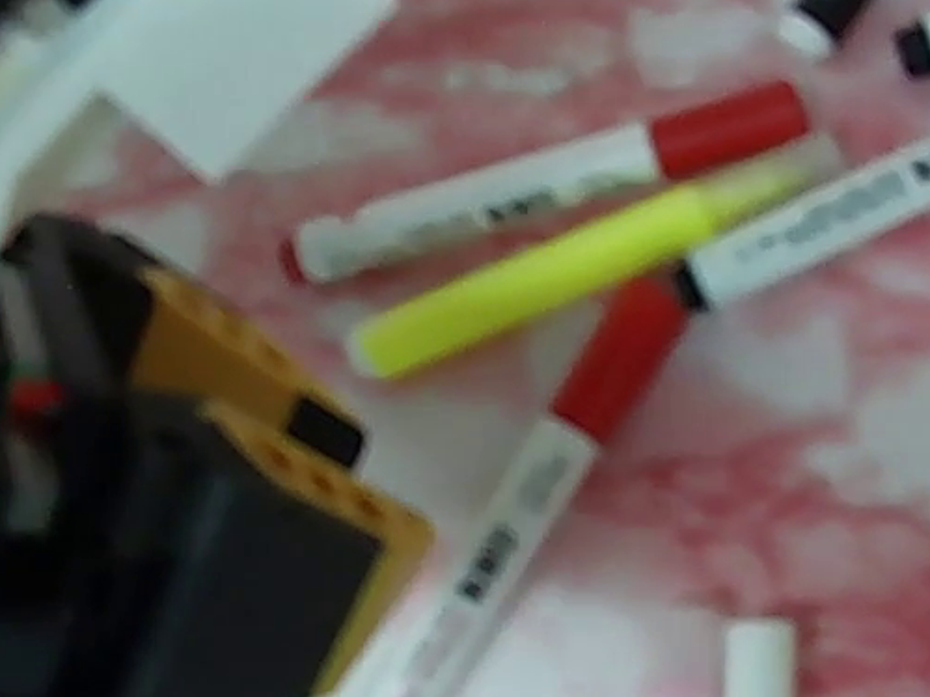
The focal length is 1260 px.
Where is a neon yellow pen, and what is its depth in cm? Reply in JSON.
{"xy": [446, 321], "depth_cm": 31.1}
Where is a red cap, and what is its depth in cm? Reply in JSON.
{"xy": [711, 136], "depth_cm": 29.1}
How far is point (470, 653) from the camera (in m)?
0.290
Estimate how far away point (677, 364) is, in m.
0.292
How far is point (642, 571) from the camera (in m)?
0.280
